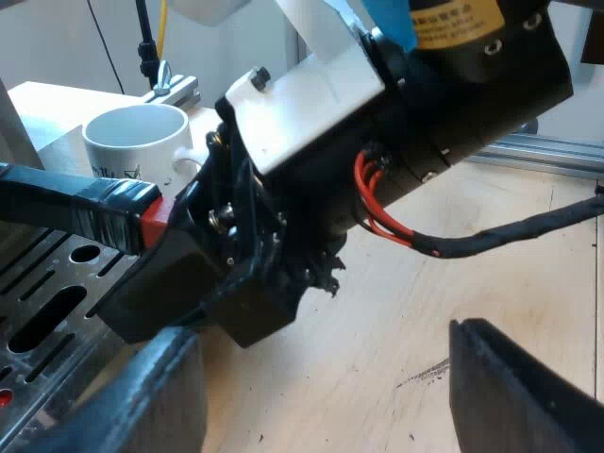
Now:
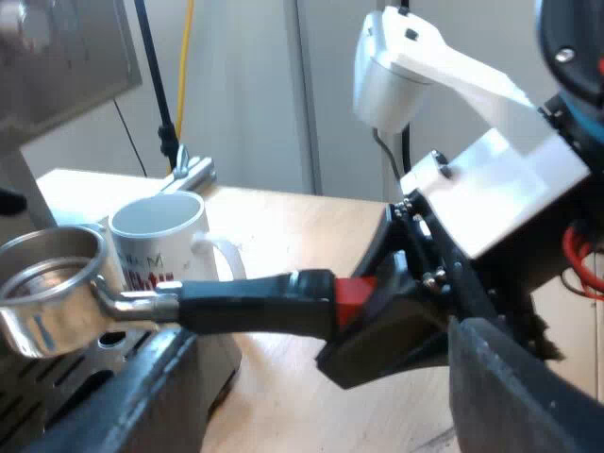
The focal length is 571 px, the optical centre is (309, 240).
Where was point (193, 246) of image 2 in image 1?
[175, 163]
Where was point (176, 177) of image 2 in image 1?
[156, 94]
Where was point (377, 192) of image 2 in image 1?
hidden
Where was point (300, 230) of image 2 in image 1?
hidden
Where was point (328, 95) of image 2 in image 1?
hidden
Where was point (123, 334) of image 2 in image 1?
[96, 250]
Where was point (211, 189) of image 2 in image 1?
[196, 109]
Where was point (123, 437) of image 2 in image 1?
on the gripper
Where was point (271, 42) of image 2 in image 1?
out of view
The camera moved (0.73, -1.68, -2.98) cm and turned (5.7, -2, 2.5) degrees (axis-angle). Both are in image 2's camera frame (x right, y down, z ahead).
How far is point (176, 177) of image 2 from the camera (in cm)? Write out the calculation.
Match in image 1: (156, 94)
Lens distortion: small
Without the rotation = (156, 94) rotated by (-5.7, 2, -2.5) degrees = (175, 160)
Parallax in y = 160 − 177 = -17 px
Pixels from centre = 160 − 240 = -80 px
Depth = (focal length × move down − pixels from centre × move ahead) ÷ parallax = (571 × (-1.68) − (-80) × (-2.98)) ÷ (-17) = (-959.28 − 238.4) ÷ (-17) = -1197.68 ÷ (-17) = 70.5 cm
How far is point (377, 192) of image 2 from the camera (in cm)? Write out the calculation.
Match in image 1: hidden, so can't triangulate
Estimated depth ≈ 135.7 cm
